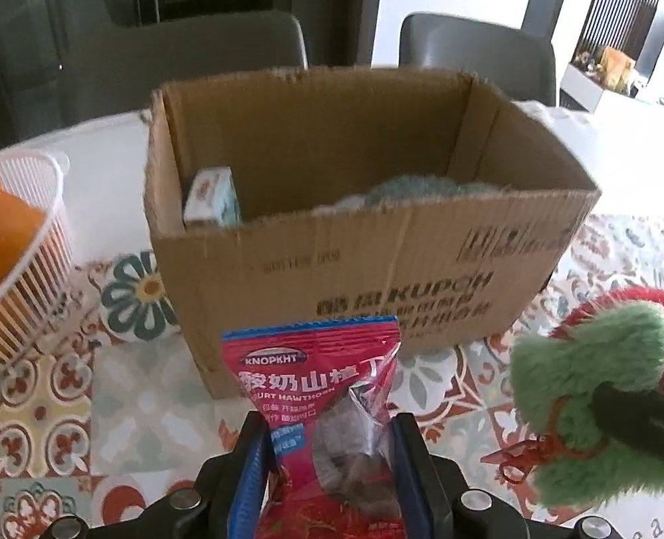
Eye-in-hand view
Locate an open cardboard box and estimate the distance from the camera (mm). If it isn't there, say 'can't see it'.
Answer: (368,267), 186 millimeters
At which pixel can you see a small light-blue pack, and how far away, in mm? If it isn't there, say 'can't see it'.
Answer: (208,195), 259 millimeters
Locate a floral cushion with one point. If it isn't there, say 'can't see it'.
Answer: can't see it
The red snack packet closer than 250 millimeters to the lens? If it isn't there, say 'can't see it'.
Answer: Yes.
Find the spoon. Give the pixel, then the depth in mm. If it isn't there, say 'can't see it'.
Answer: can't see it
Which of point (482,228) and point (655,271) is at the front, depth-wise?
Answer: Point (482,228).
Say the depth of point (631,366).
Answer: 92 millimeters.
